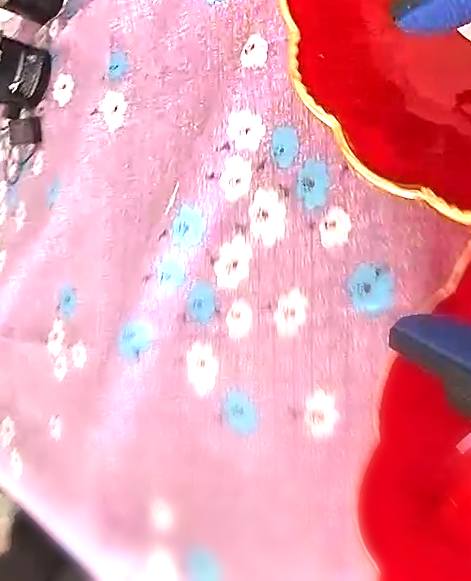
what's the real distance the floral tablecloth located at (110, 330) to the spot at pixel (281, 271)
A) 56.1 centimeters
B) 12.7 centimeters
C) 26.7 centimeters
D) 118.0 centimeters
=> B
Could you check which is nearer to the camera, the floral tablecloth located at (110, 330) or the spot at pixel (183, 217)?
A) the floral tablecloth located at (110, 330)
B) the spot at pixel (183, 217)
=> B
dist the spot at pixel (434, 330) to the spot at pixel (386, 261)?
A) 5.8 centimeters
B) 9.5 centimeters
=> B
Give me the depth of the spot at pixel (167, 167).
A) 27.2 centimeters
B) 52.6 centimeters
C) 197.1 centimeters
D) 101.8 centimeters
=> A
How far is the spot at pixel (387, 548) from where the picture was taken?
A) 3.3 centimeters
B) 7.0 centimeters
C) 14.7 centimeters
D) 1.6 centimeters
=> C
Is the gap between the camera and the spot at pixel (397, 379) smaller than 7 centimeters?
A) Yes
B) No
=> B
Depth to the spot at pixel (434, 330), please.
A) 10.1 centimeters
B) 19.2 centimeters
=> A
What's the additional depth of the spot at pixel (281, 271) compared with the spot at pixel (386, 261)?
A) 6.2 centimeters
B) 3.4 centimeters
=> B
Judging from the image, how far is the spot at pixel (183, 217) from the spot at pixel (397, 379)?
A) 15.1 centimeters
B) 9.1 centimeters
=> A
